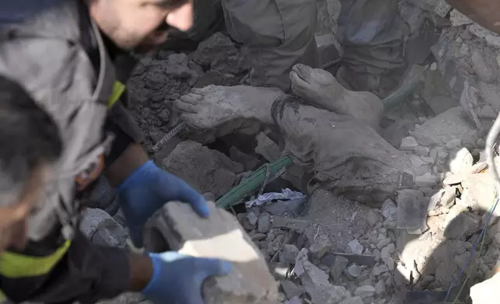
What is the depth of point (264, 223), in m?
2.930
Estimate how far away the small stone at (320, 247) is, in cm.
264.6
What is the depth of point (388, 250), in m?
2.576
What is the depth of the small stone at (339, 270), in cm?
257.8
